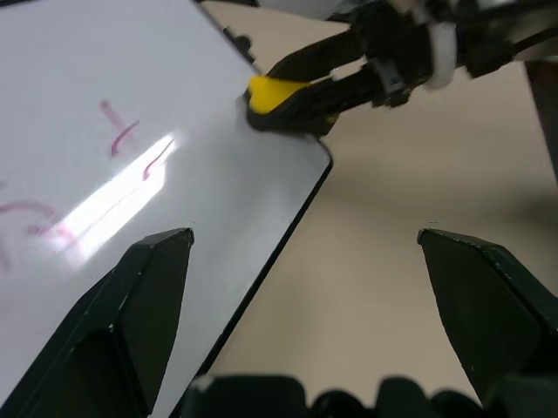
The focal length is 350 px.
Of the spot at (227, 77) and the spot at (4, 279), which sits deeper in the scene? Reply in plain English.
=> The spot at (227, 77) is more distant.
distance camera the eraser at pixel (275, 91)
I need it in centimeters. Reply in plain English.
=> Depth: 24.1 centimeters.
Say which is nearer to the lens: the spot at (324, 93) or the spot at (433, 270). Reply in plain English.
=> The spot at (433, 270), it seems.
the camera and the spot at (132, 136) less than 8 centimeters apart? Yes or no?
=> no
